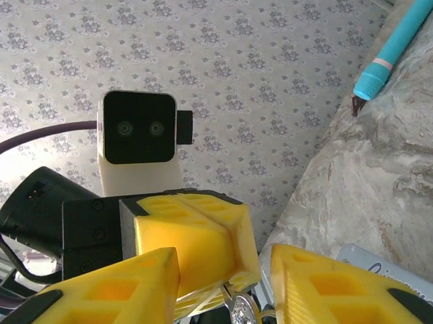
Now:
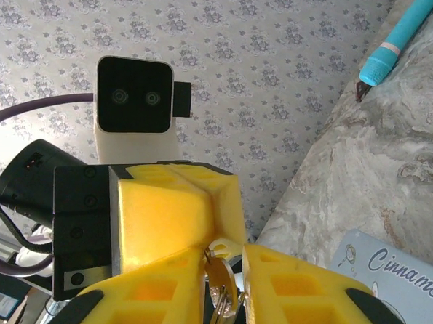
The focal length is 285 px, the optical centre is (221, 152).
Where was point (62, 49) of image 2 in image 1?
[66, 72]
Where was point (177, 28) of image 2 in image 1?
[176, 49]
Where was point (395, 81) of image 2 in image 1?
[388, 95]
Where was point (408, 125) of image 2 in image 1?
[402, 138]
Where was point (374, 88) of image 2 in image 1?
[369, 103]
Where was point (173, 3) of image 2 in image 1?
[172, 26]
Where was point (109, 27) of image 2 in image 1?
[110, 50]
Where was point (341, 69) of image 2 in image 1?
[337, 84]
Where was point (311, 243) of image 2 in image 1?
hidden
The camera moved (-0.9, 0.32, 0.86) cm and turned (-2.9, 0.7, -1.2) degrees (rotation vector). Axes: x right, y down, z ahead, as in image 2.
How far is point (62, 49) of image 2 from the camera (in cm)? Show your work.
In image 1: (66, 72)
Lens distortion: small
Corrected for the turn = (66, 72) rotated by (2.9, -0.7, 1.2) degrees = (61, 52)
Disparity in y = 52 - 49 = 3 px, too small to triangulate
Depth by eye ~ 65.2 cm
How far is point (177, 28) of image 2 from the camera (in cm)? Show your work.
In image 1: (176, 49)
Lens distortion: small
Corrected for the turn = (176, 49) rotated by (2.9, -0.7, 1.2) degrees = (174, 31)
Disparity in x = 174 - 177 = -3 px, too small to triangulate
Depth by eye ~ 66.5 cm
